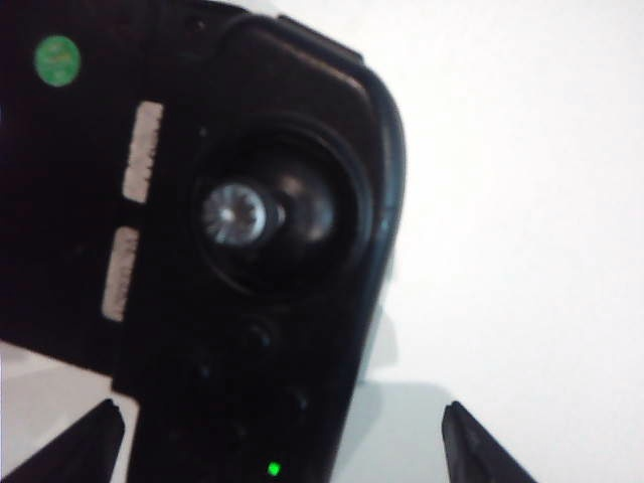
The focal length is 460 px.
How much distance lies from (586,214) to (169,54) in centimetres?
9.6

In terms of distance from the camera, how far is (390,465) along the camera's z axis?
0.131 m

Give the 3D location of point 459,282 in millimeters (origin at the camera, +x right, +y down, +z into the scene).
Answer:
(33, 11, 116)

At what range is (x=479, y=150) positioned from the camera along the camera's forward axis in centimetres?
10.8

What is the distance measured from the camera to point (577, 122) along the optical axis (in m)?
0.103

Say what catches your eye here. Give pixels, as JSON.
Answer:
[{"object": "twin thumbstick", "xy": [232, 212]}]

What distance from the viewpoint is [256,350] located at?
81 mm

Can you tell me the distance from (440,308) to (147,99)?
83mm

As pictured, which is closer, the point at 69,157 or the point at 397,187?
the point at 397,187

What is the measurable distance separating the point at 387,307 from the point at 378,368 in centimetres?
1.8

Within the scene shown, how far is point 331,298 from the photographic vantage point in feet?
0.253

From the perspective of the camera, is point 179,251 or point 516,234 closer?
point 179,251

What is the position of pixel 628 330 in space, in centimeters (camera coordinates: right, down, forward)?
(7.2, 2.2, 11.1)

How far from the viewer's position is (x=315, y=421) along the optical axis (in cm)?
8.1

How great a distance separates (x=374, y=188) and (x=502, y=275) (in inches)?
2.22

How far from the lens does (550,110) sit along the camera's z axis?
0.338 feet

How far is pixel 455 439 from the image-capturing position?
0.096m
